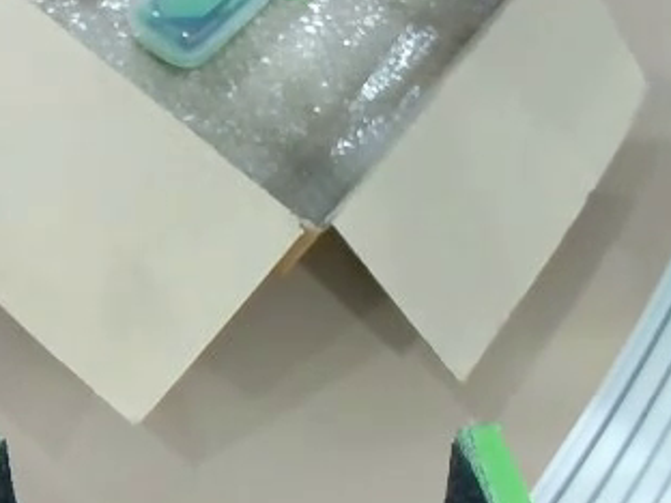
I'd like the distance from the camera to the mint green case at [201, 9]. Use centimeters. Leave out the unit. 45.0
Report the depth value at the spot at [226, 188]. Use centimeters. Leave out the unit. 35.6
Who is nearer to the camera, the spot at [300, 476] or the spot at [91, 84]? spot at [91, 84]
How far off is the spot at [5, 398] from whoever took this picture, in centimeters? Leave out the unit. 40.2
distance from camera to the spot at [403, 456], in centimeters? Leave out the unit. 44.9
Is the camera more than 59 centimetres away from the spot at [493, 61]? Yes or no? No.
Estimate the distance from the camera to the spot at [517, 349]. Use centimeters. Leave out the unit. 48.2
Estimate how far the mint green case at [201, 9] lies from the spot at [91, 84] in the physical scene. Use centimeters. Leave out the unit. 12.2
